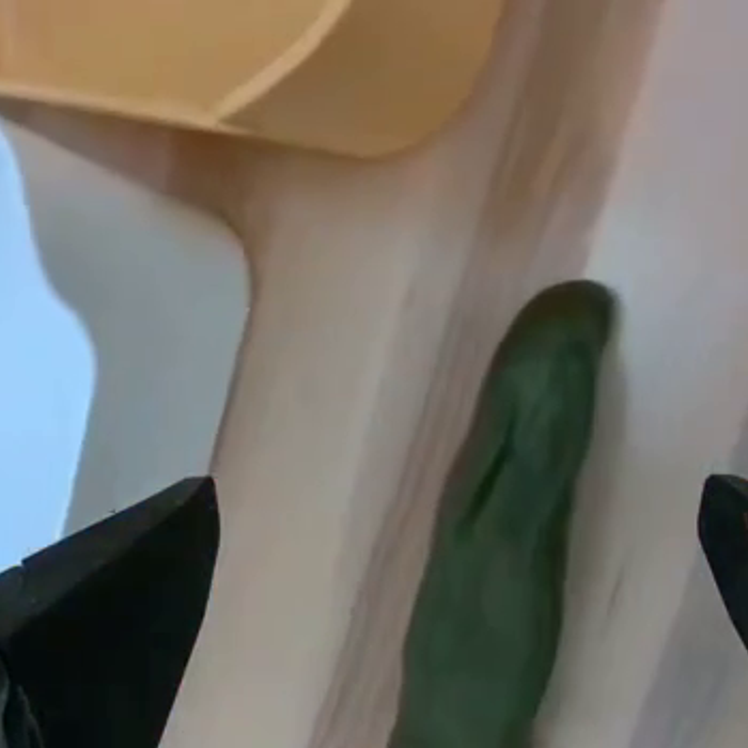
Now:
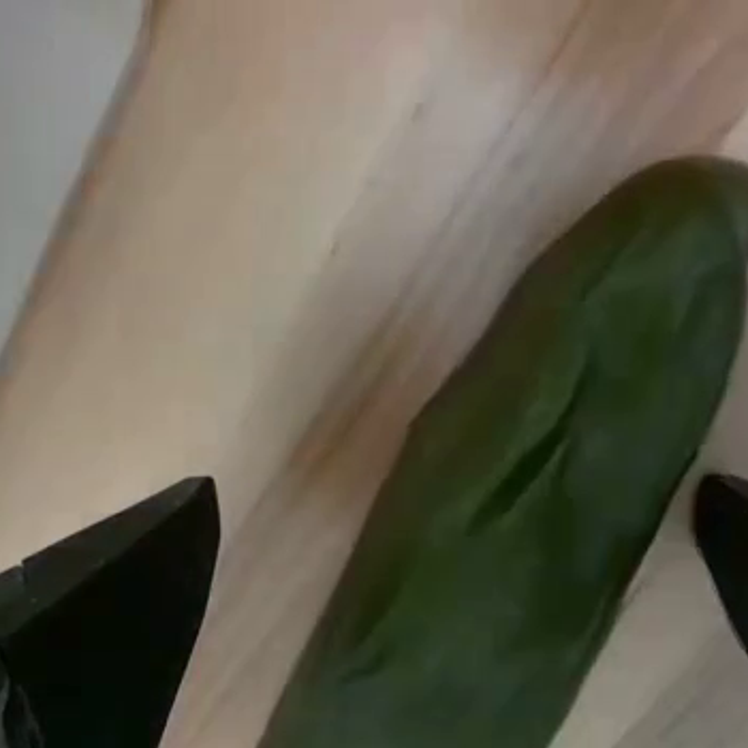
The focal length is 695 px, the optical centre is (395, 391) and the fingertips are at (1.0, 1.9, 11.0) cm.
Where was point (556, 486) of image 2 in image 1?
[506, 496]
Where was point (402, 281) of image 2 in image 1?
[420, 406]
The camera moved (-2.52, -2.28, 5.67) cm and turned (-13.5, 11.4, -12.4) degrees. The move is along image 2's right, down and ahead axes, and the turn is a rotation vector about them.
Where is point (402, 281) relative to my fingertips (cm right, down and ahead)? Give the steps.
Match in image 1: (420, 406)
Lens distortion: small
Corrected for the turn = (420, 406) rotated by (13.5, -11.4, 12.4) degrees = (294, 230)
Shift in x = 294 - 402 = -108 px
Pixels from centre = 294 - 395 = -101 px
Depth = (focal length * move right - pixels from centre * move ahead) / shift = (695 * (-2.52) - (-101) * 5.67) / (-108) = (-1751.4 - (-572.67)) / (-108) = -1178.73 / (-108) = 10.9 cm
Right of the camera = (x - centre x) * depth / focal length = (402 - 395) * 10.9 / 695 = 0.1 cm
Down from the camera = (y - centre y) * depth / focal length = (281 - 391) * 10.9 / 695 = -1.7 cm
From the fingertips = (right, down, depth) - fingertips = (0.1, -1.7, 10.9) - (1.0, 1.9, 11.0) = (-0.9, -3.6, -0.1) cm
Between the fingers? no
